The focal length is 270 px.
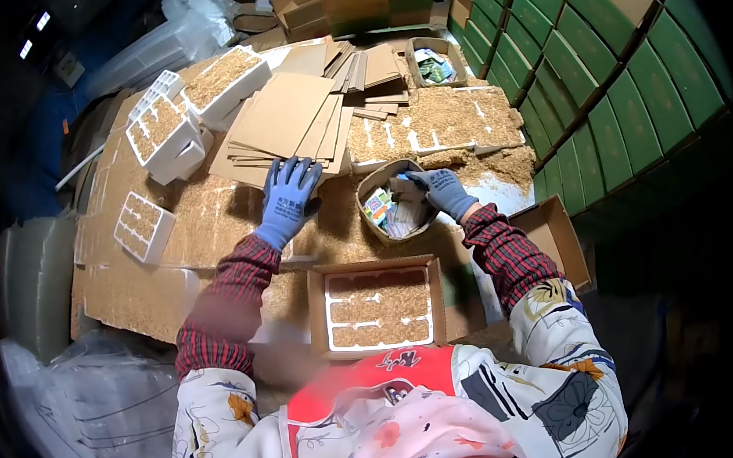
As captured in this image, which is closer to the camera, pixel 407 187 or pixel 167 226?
pixel 407 187

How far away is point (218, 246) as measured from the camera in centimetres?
67.7

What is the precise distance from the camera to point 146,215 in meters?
0.64

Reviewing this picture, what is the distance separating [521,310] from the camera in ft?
1.10

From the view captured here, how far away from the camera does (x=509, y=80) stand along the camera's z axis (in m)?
0.67

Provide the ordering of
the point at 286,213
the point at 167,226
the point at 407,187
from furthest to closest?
1. the point at 167,226
2. the point at 407,187
3. the point at 286,213

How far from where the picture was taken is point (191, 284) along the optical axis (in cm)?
66.1

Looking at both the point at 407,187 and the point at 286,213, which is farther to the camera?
the point at 407,187

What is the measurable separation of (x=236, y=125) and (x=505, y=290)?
0.69 metres

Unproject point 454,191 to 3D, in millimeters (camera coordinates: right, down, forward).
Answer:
(176, -74, 515)

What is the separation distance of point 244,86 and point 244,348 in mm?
636

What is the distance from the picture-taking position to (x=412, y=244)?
2.313ft

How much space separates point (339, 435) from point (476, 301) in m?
0.57

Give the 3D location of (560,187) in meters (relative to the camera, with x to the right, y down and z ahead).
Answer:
(0.512, -0.101, 0.567)

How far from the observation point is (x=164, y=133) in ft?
1.77

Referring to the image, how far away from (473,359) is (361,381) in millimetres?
136

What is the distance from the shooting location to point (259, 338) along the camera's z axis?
0.69m

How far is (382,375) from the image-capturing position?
0.975ft

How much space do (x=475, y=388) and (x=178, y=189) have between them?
92.7cm

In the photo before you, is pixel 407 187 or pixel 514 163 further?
pixel 514 163

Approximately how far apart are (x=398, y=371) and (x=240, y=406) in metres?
0.20

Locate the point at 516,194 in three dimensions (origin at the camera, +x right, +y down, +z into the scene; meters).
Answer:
(0.465, -0.099, 0.736)

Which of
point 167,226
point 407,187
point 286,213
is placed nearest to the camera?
point 286,213
